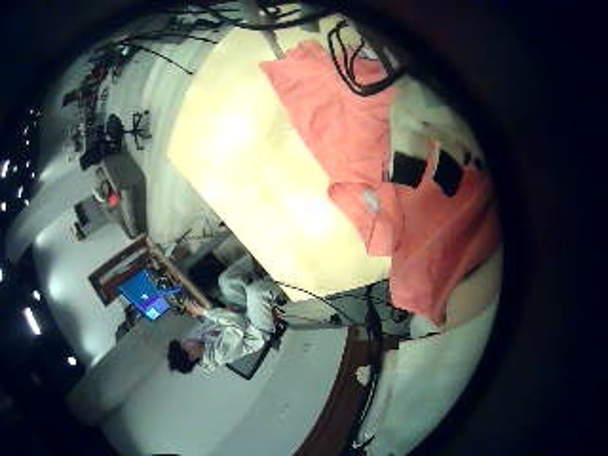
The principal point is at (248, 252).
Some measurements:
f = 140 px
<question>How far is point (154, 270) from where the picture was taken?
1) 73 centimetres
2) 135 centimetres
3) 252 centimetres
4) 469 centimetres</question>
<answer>2) 135 centimetres</answer>
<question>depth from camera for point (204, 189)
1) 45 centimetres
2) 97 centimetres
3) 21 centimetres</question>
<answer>1) 45 centimetres</answer>
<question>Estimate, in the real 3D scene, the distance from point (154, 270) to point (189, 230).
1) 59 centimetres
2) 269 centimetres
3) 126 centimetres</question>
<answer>1) 59 centimetres</answer>
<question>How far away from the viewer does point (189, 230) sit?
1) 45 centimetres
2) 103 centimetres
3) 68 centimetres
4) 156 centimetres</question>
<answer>4) 156 centimetres</answer>
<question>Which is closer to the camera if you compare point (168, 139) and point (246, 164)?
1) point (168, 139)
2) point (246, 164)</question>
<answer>2) point (246, 164)</answer>
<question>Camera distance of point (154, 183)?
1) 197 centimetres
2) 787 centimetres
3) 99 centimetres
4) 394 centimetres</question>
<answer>1) 197 centimetres</answer>
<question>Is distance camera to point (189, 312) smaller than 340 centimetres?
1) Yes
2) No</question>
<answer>1) Yes</answer>
